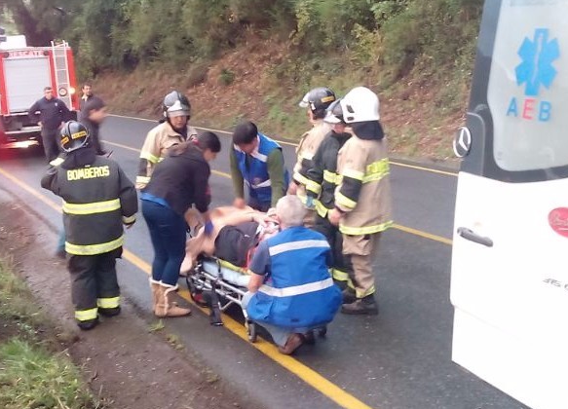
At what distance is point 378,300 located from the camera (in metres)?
6.67

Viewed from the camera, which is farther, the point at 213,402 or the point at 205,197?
the point at 205,197

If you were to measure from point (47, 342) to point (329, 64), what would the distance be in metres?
15.6

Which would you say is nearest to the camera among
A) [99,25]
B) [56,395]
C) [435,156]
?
[56,395]

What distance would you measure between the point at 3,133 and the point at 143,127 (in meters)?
6.28

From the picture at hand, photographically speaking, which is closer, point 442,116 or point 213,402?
point 213,402

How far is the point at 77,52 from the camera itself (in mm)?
36173

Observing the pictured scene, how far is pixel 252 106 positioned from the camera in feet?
72.2

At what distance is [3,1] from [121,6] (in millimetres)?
8655

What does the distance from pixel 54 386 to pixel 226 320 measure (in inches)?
72.5

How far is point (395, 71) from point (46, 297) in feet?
41.0

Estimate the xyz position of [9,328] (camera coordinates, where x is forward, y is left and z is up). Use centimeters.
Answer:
(616, 213, -96)

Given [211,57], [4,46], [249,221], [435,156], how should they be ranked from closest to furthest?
[249,221], [435,156], [4,46], [211,57]

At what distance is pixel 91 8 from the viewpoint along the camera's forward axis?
1335 inches

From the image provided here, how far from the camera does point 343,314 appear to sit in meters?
6.36

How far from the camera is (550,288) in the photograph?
3074 mm

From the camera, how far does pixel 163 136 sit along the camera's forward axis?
271 inches

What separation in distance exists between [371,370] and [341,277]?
1.31 m

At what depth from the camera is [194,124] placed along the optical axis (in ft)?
76.2

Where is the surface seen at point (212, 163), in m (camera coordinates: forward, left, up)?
(14.16, 1.25, 0.73)

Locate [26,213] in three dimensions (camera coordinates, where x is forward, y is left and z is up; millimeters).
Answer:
(10641, 3448, -126)

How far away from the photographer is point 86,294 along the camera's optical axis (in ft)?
20.2

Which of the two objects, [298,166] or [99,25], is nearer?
[298,166]
